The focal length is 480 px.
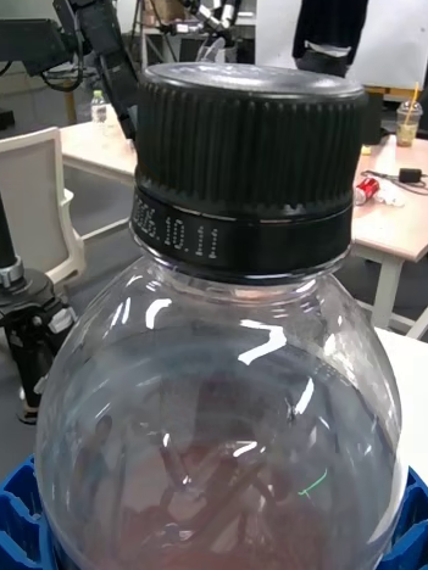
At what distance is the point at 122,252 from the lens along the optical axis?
281.5 cm

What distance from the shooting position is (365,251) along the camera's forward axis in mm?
1247

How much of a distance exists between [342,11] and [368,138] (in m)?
1.976

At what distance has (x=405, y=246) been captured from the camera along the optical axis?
1.195 meters

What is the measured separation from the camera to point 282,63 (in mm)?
5816

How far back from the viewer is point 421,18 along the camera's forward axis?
4.936 m

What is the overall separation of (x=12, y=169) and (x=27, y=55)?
3.680 ft

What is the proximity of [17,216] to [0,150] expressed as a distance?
0.242 metres

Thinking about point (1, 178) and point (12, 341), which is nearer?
point (12, 341)

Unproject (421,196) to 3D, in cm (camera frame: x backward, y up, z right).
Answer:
(-149.1, 27.8, 65.0)

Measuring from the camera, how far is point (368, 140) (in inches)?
78.45

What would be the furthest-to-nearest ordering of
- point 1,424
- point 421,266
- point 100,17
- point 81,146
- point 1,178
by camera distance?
point 421,266, point 81,146, point 1,424, point 1,178, point 100,17

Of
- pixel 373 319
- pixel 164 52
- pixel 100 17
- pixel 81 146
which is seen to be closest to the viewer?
pixel 100 17

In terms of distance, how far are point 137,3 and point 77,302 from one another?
5.910 meters

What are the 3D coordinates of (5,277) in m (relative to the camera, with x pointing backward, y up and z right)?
(-0.594, 0.010, -0.259)

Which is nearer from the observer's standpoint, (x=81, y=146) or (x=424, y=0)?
(x=81, y=146)

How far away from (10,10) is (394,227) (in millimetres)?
6856

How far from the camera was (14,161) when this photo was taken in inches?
58.16

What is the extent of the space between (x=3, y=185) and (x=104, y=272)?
1.167 meters

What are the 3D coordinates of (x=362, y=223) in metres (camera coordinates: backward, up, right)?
(-1.323, 0.171, 0.413)

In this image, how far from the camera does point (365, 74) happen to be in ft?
17.956

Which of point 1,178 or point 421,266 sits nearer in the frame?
point 1,178

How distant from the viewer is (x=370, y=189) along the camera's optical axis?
4.693 feet
